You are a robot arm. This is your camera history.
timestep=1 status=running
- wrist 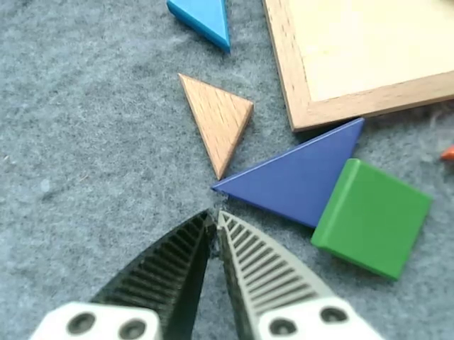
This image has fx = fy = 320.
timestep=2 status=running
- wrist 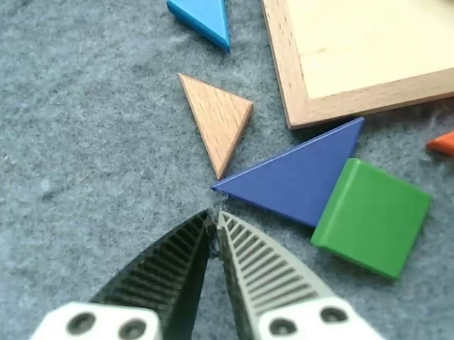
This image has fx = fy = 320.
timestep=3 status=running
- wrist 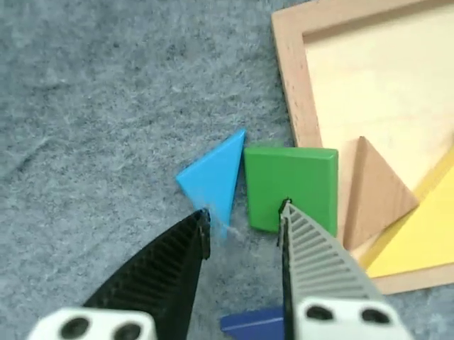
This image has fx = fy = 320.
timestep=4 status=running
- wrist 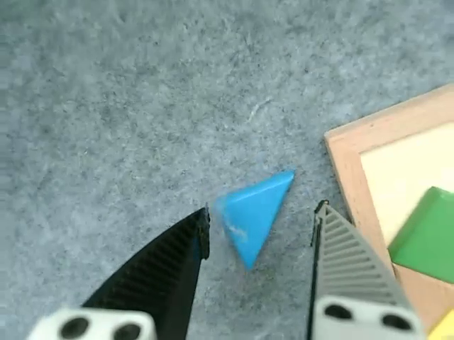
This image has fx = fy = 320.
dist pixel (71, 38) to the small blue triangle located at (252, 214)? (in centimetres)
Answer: around 9.7 cm
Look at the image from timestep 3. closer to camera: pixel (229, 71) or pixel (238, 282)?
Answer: pixel (229, 71)
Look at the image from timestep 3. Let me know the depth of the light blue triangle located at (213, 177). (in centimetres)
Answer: around 12.9 cm
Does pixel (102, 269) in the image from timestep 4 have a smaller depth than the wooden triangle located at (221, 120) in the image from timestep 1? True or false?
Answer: false
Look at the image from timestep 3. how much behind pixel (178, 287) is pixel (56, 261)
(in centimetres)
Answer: around 6.1 cm
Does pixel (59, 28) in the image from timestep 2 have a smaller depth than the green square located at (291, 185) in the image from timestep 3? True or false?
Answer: false
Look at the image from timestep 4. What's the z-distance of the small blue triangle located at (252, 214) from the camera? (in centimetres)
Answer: around 13.4 cm
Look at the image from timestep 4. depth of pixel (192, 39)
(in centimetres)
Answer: around 11.7 cm
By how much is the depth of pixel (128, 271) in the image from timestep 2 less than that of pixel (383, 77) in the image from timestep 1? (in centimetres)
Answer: 3.7 cm
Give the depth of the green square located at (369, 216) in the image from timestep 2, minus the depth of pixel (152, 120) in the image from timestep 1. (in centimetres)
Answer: -2.4 cm
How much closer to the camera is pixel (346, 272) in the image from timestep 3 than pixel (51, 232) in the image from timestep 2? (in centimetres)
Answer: 6.0 cm
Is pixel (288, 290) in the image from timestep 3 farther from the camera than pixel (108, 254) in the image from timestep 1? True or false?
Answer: false
